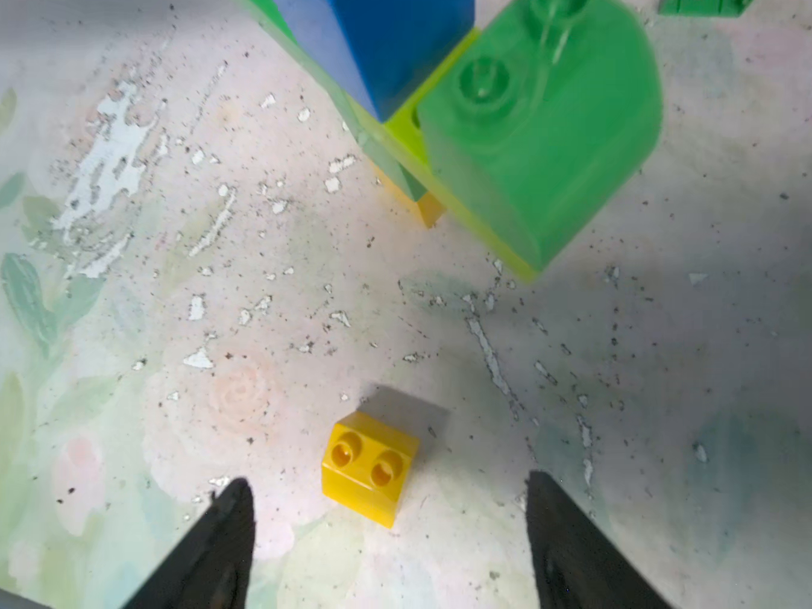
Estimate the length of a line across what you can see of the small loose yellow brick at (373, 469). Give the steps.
Physical size ≈ 3.1 cm
Endpoints: (324, 453), (405, 480)
Size in the image = √((405 − 324)² + (480 − 453)²) = 85 px
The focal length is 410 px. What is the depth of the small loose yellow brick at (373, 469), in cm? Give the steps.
Depth = focal length × physical size ÷ size in the image = 410 × 3.1 ÷ 85 = 15.0 cm
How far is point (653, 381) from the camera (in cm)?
16.0
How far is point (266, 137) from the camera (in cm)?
21.9
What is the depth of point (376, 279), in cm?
19.2
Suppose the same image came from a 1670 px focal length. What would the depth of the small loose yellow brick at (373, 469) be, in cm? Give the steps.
Depth = focal length × physical size ÷ size in the image = 1670 × 3.1 ÷ 85 = 60.9 cm
